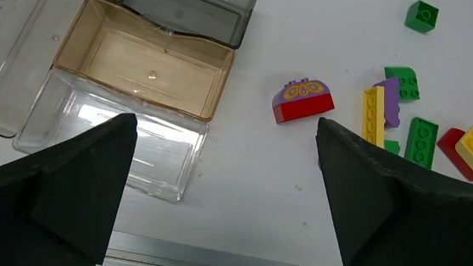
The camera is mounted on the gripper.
If you faced the camera, which of your ears, right or left, would be farther from the small green brick at (423,131)? Answer: right
Suppose the image is mirrored across its vertical midline. Is the small green brick at (423,131) then right or left of centre? Answer: left
Pushing a blind up over this picture from the bottom, which disappears first: the green square brick at (406,76) or the small green brick at (423,131)? Answer: the small green brick
A scan reads the image's pixels row by row starting from the top. Which does it reach first, the green square brick at (406,76) or the small green brick at (423,131)? Answer: the green square brick
